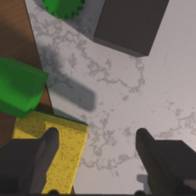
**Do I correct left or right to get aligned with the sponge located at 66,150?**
left

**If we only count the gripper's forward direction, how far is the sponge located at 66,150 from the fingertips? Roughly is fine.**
1 centimetre

